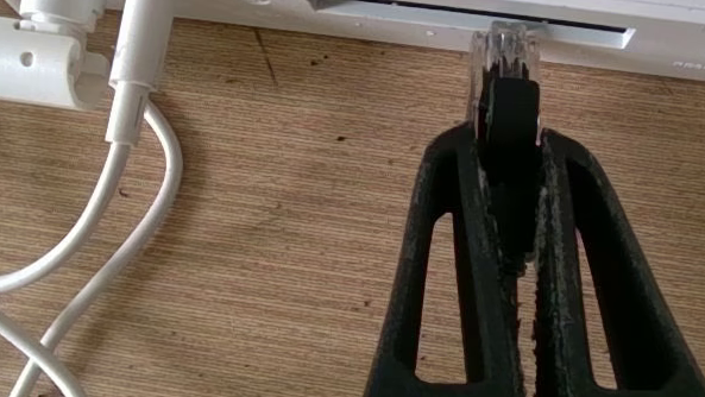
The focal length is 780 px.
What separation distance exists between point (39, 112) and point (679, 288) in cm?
13.1

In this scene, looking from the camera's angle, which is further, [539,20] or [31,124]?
[31,124]

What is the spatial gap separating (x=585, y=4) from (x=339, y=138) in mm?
57

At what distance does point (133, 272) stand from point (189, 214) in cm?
1.6

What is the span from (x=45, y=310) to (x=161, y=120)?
4.3 centimetres

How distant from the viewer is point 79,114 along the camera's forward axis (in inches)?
6.44

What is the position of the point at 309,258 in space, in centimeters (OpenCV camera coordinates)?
(-0.8, 1.1, 15.2)

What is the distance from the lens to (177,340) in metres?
0.154

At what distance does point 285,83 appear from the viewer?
0.157 metres

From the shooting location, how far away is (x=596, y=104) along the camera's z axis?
0.475ft

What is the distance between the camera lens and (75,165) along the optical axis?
16.2 cm

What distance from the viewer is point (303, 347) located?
0.492 feet

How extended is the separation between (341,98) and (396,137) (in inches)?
0.53

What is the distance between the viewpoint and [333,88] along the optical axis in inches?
6.09

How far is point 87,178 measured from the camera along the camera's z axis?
0.162 metres

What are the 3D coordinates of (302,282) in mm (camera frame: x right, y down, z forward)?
(-9, 16, 152)

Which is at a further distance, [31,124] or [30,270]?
[31,124]

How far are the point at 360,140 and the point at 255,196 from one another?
0.023 metres

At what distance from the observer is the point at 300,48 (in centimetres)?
15.7

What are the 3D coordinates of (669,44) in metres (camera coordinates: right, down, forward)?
(0.053, -0.026, 0.124)

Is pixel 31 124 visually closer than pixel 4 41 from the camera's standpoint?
No
